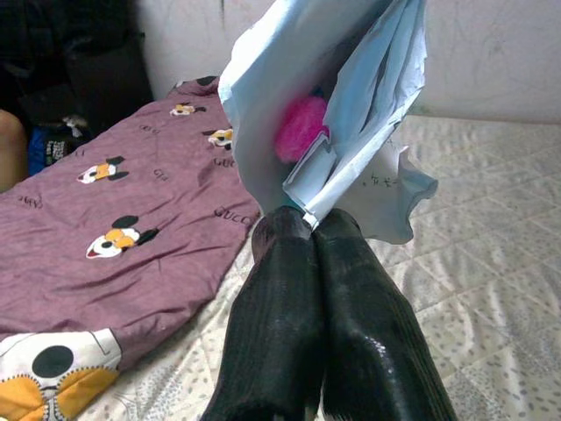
From the viewpoint of this photo, the wrapper seen at (x=329, y=113) is 102 millimetres away.
The camera is separated from the point at (x=322, y=20) by 87 millimetres.
The point at (x=293, y=74) and the point at (x=101, y=145) are 1169 millimetres apart.
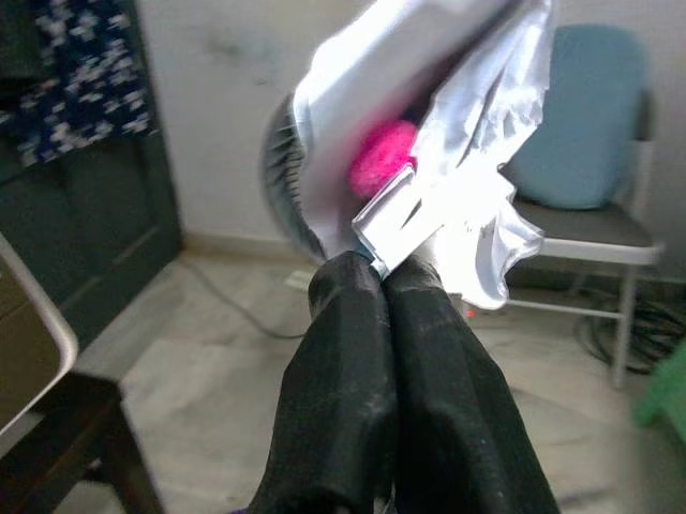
From the viewpoint of this photo, the crumpled wrapper seen at (x=429, y=160) is 97 millimetres away.
The camera is separated from the point at (x=71, y=131) by 1005 millimetres.
The point at (x=237, y=466) and the crumpled wrapper seen at (x=429, y=160) are 972 millimetres apart.
